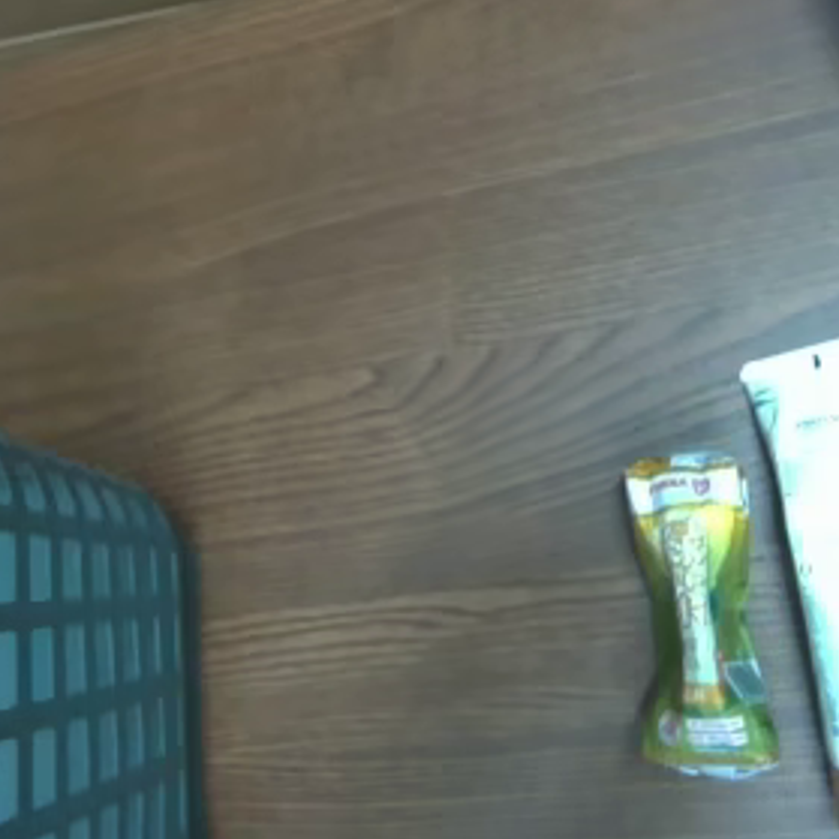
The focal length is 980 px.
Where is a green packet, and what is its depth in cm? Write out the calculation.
Position in the image: (705, 720)
Edges: (691, 454), (713, 775)
Span in the image = sqrt((713 - 691)^2 + (775 - 454)^2) = 322 px
Real span ≈ 13.3 cm
Distance from the camera = focal length * real span / span in the image = 980 * 13.3 / 322 = 40.5 cm
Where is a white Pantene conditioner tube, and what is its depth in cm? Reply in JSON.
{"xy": [825, 389], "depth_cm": 44.5}
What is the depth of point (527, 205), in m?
0.54
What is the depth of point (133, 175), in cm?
60.9
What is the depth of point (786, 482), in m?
0.44
